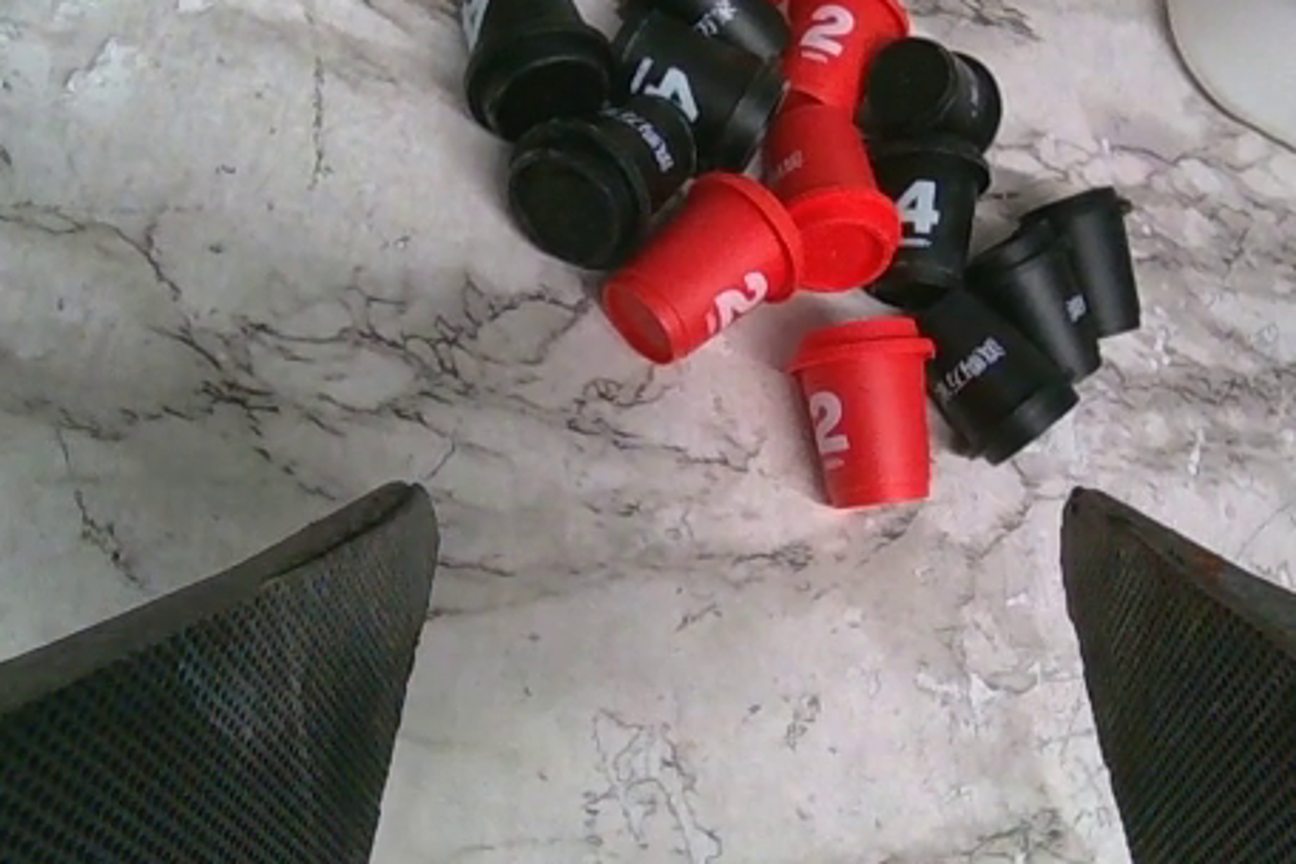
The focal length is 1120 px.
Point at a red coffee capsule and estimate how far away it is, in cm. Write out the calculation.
Position in the image: (859, 373)
Endpoints: (861, 322), (861, 507)
Size in the image = 507 - 322 = 185 px
Physical size ≈ 4.4 cm
Distance = focal length * physical size / size in the image = 1120 * 4.4 / 185 = 26.6 cm
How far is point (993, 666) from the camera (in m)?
0.29
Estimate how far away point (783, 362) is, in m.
0.29
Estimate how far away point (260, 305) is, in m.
0.23
